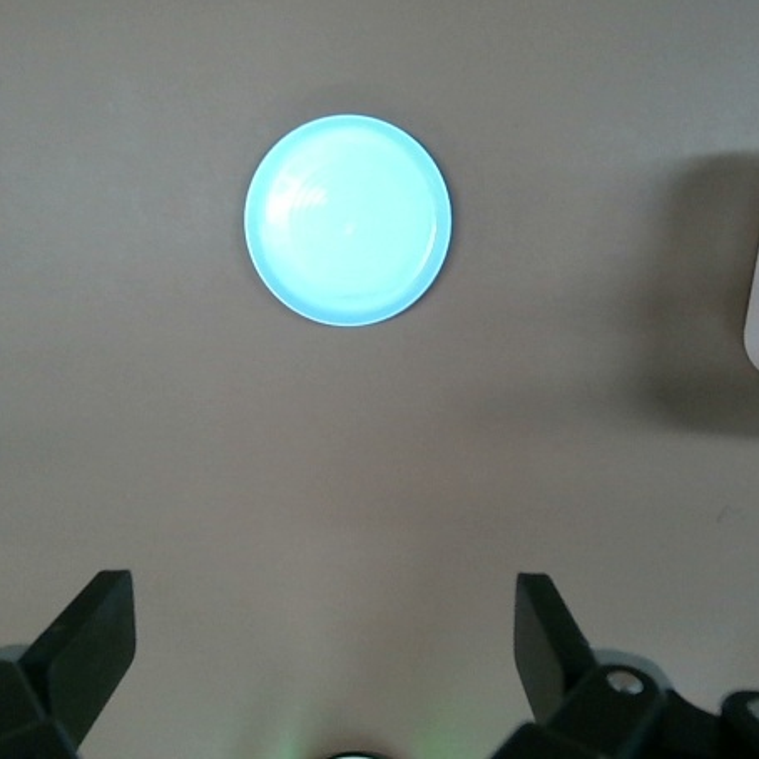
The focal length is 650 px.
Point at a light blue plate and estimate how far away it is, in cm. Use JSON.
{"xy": [346, 211], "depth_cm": 59.1}
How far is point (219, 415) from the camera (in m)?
0.640
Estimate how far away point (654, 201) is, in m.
0.579
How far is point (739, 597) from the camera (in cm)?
64.8
